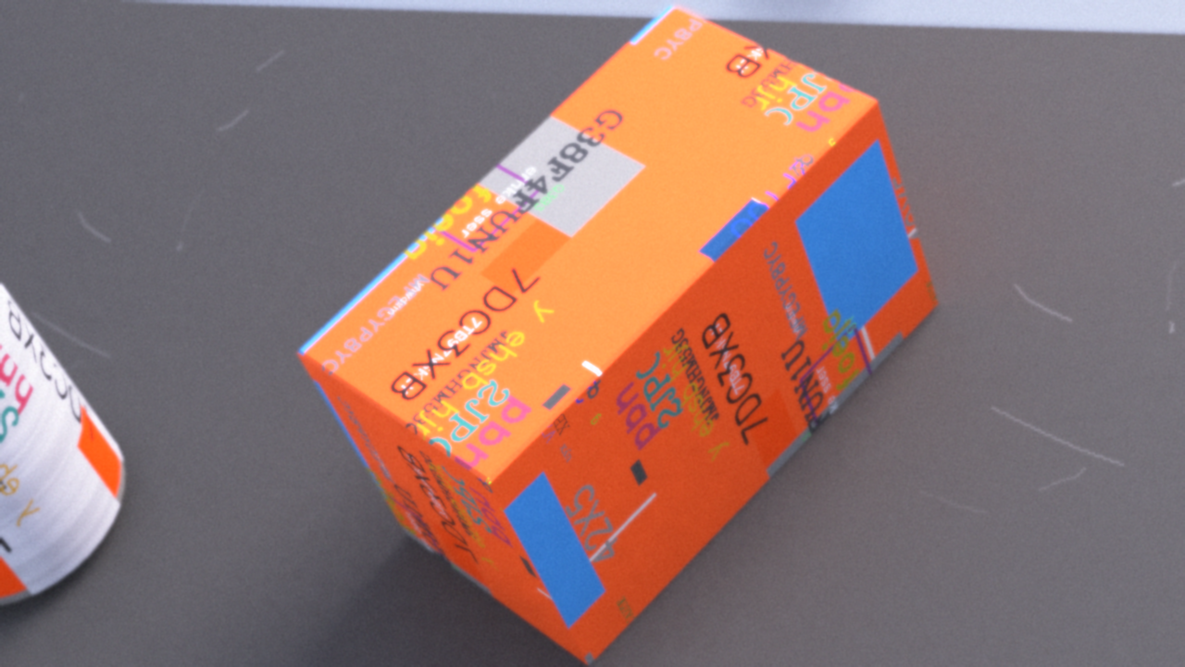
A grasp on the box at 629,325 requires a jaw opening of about 9.6 centimeters.
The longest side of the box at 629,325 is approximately 15.0 centimeters.
